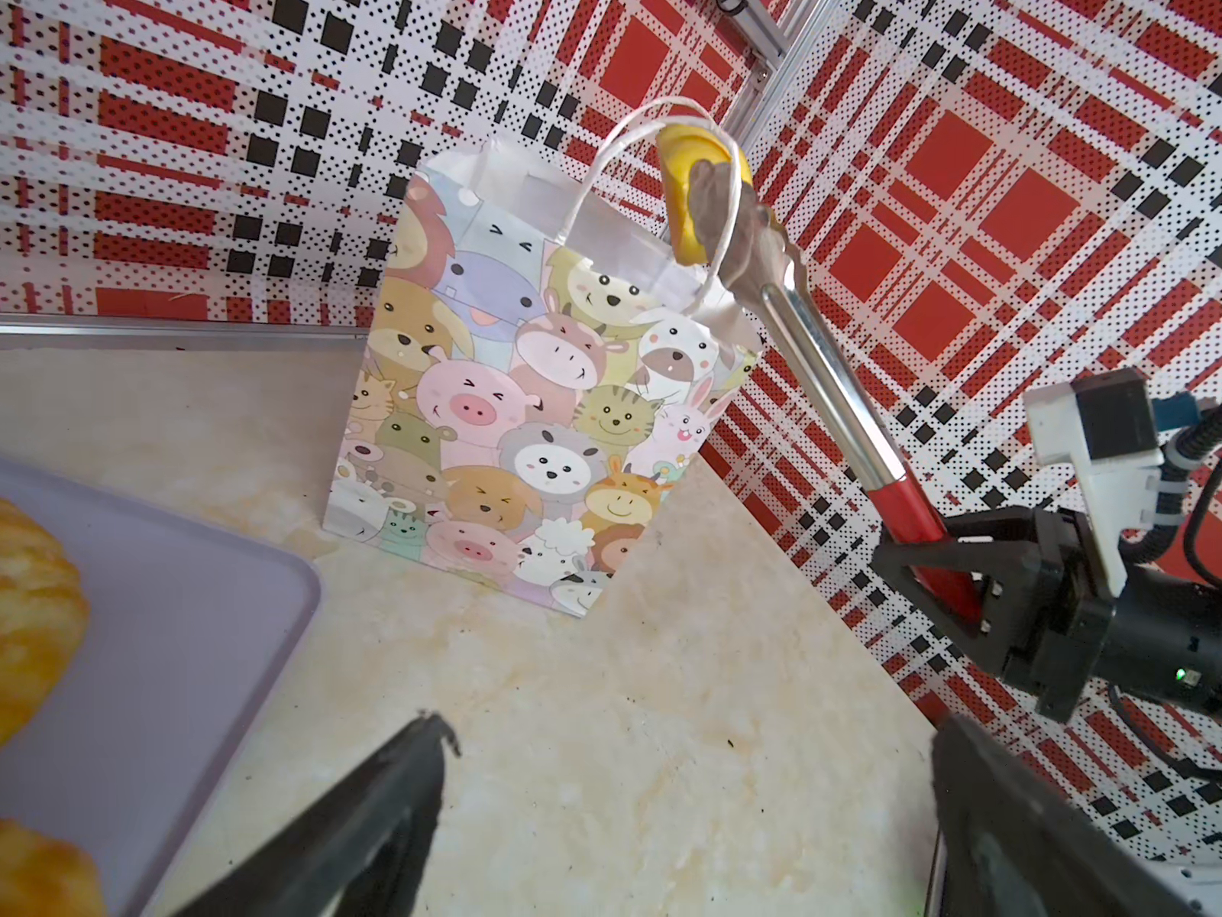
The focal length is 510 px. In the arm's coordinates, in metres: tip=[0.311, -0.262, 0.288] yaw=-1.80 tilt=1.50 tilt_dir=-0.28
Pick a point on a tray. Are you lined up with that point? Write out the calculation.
Tray: pixel (110, 769)
Where the gripper would land if lowered vertically: below the image
Error right in the image ≈ -0.148 m
Error up in the image ≈ 0.081 m
Image right, in the arm's axes = (cos(yaw), sin(yaw)) = (cos(-1.80), sin(-1.80)) = (-0.227, -0.974)
Image up, in the arm's axes = (-sin(yaw), cos(yaw)) = (0.974, -0.227)
Move = error right × image right + error up × image up = -0.148 × (-0.227, -0.974) + 0.081 × (0.974, -0.227) = (0.112, 0.126) m
Goal = tip + move = (0.311, -0.262) + (0.112, 0.126) = (0.423, -0.136) m
Length of the move = √(0.112² + 0.126²) = 0.169 m
Lined up (within 0.02 m)? 0.169 ≥ 0.02, so no
